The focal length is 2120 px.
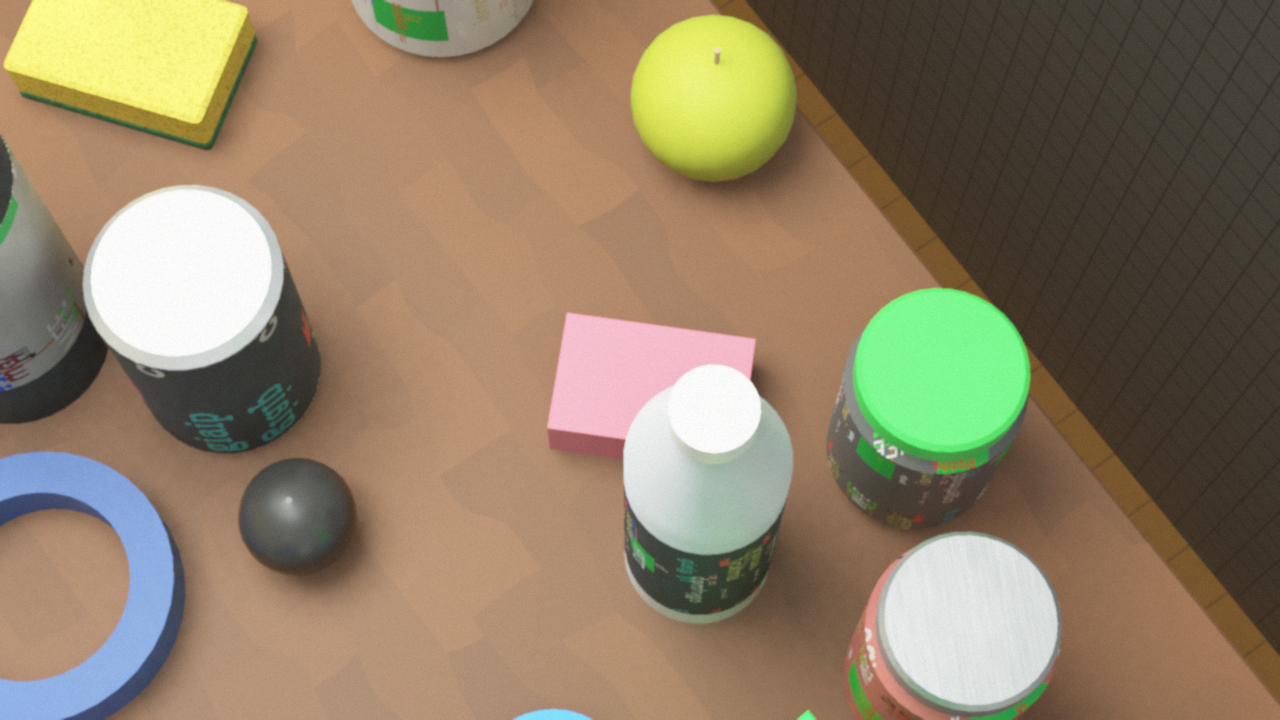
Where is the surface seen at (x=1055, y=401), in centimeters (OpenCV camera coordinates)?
(34.8, 3.5, 177.9)

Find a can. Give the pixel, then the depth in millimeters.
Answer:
[204,317], 776 millimeters

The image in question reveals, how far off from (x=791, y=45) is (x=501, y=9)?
98.8cm

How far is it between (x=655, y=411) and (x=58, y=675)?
0.27m

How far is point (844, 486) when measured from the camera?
85.4 centimetres

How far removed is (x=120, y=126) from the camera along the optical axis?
92.4 centimetres

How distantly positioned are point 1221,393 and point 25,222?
3.262 feet

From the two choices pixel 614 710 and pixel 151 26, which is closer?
pixel 614 710

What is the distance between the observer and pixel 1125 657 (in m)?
0.85

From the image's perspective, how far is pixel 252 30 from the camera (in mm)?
926

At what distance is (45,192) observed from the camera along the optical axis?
0.91 m

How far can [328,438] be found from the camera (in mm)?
876

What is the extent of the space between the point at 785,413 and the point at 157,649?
27.0 cm

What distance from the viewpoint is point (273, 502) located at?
0.82 m

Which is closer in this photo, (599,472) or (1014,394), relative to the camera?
(1014,394)

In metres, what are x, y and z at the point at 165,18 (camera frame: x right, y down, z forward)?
(-0.203, -0.146, 0.909)

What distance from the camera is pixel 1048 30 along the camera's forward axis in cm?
143.6

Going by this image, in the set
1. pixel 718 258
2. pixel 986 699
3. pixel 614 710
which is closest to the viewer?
pixel 986 699
